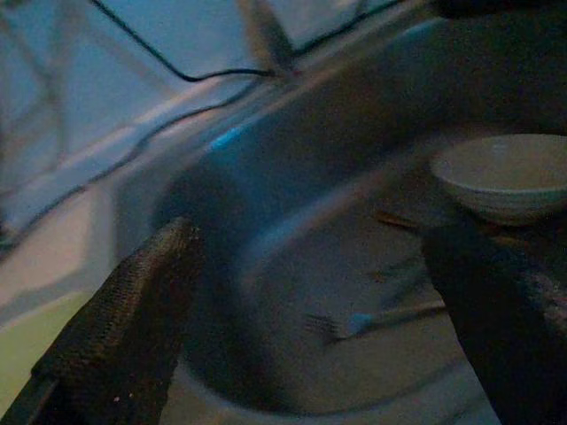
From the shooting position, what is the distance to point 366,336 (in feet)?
1.205

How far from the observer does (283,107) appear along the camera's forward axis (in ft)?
1.453

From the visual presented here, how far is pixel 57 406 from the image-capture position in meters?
0.053

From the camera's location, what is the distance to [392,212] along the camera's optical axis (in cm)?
47.8

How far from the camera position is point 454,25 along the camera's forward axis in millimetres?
440

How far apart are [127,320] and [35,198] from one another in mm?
492

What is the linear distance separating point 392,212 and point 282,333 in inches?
8.46

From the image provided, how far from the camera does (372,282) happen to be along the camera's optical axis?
41.0 centimetres

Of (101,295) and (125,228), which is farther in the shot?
(125,228)

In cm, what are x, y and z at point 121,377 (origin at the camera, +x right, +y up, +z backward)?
(-2.9, -2.8, -6.1)

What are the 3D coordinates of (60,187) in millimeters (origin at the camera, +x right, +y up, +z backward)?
(-297, 35, -460)

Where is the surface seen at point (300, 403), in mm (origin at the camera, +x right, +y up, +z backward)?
(12, -176, -327)

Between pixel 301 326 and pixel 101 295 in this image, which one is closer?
pixel 101 295

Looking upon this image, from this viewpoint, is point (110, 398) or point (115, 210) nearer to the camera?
point (110, 398)

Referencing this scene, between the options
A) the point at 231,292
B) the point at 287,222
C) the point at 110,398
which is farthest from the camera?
the point at 287,222

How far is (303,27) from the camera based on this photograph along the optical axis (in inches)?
20.36

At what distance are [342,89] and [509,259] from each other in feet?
1.392

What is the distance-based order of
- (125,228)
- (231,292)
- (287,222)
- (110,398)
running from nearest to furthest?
1. (110,398)
2. (125,228)
3. (231,292)
4. (287,222)

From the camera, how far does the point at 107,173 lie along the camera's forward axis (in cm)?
46.8

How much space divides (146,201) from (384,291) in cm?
27.7

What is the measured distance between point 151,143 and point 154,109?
47 mm

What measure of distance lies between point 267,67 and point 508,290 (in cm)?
48.2

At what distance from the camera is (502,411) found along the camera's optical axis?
7.3 cm
